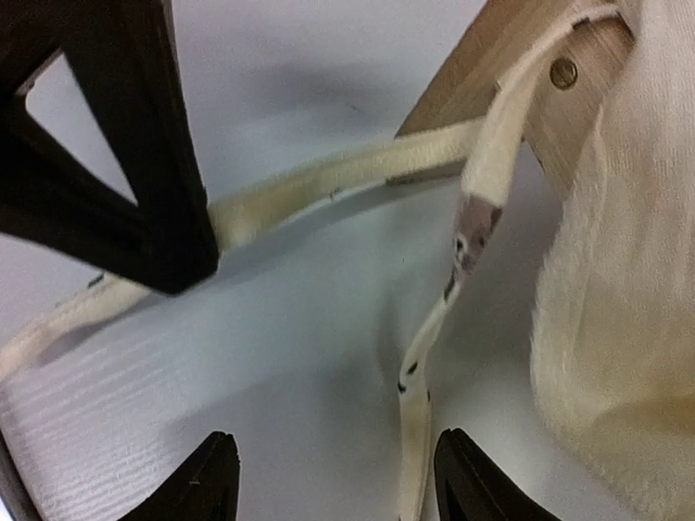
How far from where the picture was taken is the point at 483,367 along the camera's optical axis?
0.529 ft

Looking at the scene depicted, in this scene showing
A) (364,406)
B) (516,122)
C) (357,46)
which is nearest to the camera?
(516,122)

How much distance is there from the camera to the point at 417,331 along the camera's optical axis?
0.516 feet

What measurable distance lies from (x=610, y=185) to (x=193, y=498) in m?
0.11

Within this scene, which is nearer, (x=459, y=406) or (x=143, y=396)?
(x=143, y=396)

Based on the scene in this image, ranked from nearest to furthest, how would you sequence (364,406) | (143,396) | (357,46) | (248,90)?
(143,396)
(364,406)
(248,90)
(357,46)

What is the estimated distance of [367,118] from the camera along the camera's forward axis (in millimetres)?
189

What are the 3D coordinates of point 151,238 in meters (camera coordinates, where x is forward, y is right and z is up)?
(0.067, -0.037, 0.004)

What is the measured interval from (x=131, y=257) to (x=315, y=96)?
148 mm

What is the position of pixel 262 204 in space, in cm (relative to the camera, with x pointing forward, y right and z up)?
(8.1, -1.7, 1.3)

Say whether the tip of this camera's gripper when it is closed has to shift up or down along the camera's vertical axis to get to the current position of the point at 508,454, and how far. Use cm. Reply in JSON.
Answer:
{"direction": "down", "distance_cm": 4.1}

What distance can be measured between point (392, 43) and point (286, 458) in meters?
0.24

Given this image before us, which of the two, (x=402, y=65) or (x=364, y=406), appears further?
(x=402, y=65)

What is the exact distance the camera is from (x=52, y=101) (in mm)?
142

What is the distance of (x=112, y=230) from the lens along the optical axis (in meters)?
0.07

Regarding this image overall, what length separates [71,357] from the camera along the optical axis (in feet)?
0.37

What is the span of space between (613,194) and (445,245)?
0.12 metres

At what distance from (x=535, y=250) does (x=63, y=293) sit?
0.773ft

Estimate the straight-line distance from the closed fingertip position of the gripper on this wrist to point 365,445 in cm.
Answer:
4.9

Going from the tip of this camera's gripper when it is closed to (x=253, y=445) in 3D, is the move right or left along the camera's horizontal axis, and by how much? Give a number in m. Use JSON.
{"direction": "left", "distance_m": 0.032}

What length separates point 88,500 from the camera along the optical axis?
3.85 inches

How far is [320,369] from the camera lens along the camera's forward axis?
0.463 feet

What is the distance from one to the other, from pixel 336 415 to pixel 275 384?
2.7cm

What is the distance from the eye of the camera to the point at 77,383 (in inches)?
4.41

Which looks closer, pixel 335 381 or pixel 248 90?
pixel 335 381

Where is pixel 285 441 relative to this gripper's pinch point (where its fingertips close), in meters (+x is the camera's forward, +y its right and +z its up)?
(0.035, -0.020, -0.016)

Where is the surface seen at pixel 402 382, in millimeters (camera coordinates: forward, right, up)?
(148, 26, -50)
